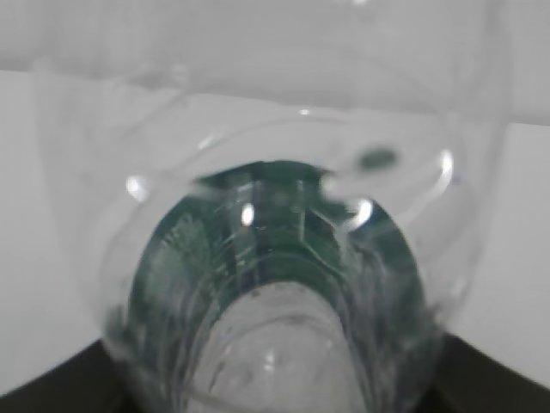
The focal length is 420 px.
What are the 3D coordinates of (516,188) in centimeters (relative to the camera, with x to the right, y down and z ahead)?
(15.9, -0.2, 28.2)

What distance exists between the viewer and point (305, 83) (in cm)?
35.8

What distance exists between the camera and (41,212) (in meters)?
0.24

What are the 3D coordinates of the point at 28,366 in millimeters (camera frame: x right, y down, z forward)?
(-98, 70, 168)

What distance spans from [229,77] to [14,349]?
0.839 feet

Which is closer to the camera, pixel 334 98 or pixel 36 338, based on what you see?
pixel 36 338

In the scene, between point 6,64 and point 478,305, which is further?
point 6,64

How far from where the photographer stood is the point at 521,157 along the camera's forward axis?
31.2cm

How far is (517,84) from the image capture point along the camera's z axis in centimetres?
36.8

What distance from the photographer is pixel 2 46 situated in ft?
1.26

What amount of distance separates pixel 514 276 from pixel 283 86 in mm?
225

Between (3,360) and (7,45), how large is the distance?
32.2 cm

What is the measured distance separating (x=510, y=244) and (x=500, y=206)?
35 millimetres

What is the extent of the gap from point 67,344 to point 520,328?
0.20m

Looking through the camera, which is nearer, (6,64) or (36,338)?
(36,338)

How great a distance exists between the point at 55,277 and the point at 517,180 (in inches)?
11.31

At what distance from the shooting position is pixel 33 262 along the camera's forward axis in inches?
8.24

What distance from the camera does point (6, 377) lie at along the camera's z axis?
0.540 feet

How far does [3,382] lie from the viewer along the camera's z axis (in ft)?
0.54

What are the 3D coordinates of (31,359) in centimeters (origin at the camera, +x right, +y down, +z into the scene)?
(-9.9, 6.8, 17.1)

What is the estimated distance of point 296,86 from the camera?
0.36 metres
